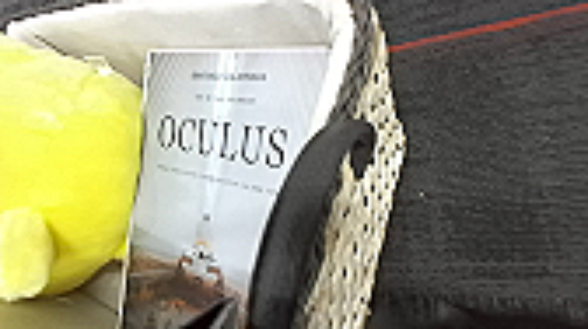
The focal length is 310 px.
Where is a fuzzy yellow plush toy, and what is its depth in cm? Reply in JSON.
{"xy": [71, 124], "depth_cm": 22.4}
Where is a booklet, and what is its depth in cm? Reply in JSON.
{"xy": [232, 96], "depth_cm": 22.3}
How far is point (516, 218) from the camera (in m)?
0.249
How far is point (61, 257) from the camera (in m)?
0.246
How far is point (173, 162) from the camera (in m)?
0.255
